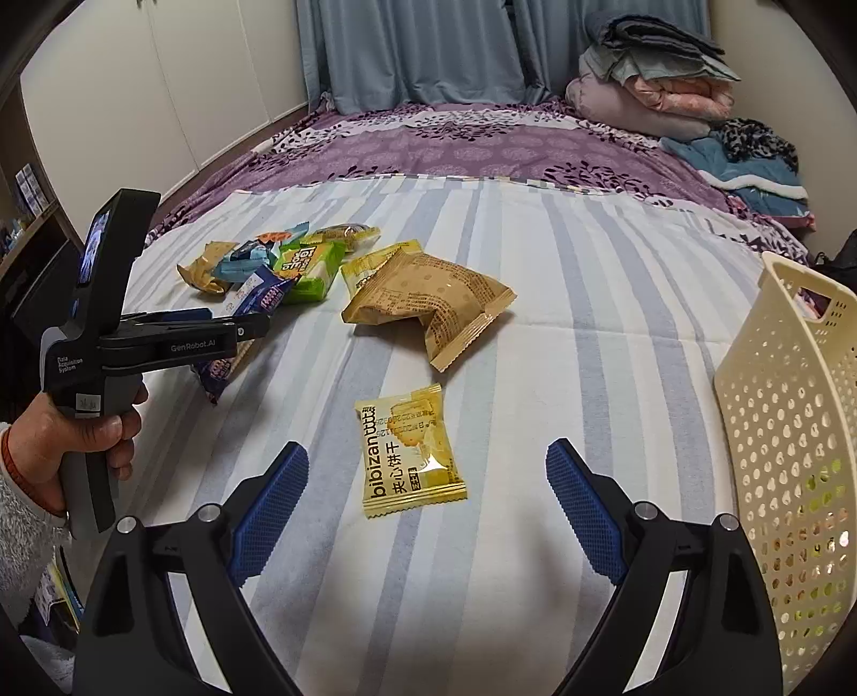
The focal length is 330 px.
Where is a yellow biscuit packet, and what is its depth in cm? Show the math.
Pixel: (408, 462)
Edges: (364, 458), (448, 441)
Apparent span = sqrt((448 - 364)^2 + (458 - 441)^2) = 86 px
Real span: about 4.7 cm
Depth = focal length * real span / apparent span = 330 * 4.7 / 86 = 18.0 cm
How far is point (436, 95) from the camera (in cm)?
109.3
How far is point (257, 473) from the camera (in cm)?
18.0
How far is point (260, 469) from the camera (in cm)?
18.2
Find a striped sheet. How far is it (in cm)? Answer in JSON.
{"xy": [480, 595], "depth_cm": 12.5}
